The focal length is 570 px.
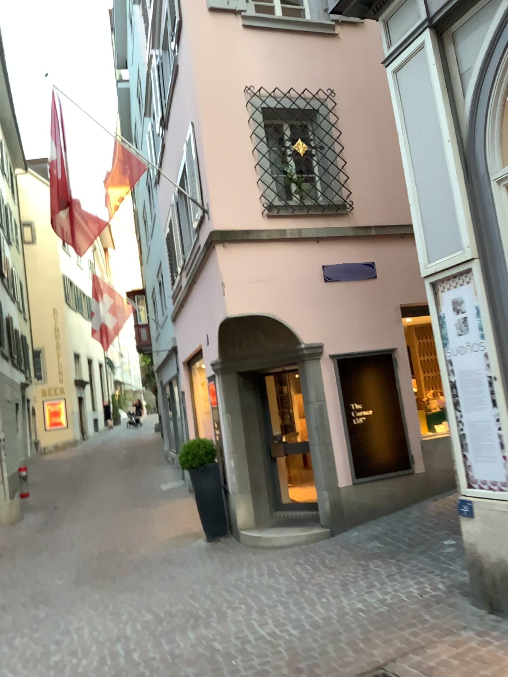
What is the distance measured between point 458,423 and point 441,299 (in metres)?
0.89

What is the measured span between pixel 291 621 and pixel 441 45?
13.9ft

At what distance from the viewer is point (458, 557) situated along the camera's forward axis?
4746mm

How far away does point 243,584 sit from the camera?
4973 millimetres

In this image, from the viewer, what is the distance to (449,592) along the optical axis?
414 cm

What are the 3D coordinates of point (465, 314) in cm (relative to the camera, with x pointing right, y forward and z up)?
(147, 392, 11)

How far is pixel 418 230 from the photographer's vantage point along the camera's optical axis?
13.7 feet

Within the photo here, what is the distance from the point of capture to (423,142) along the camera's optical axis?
163 inches

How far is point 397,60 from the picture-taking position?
4340 millimetres

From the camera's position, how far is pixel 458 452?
4.04m

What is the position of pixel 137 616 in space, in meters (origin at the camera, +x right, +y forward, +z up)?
(-0.94, 4.62, -2.32)

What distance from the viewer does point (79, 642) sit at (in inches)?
170

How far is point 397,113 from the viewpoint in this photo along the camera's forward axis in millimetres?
4406

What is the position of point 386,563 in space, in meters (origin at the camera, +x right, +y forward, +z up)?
(1.16, 4.94, -2.02)
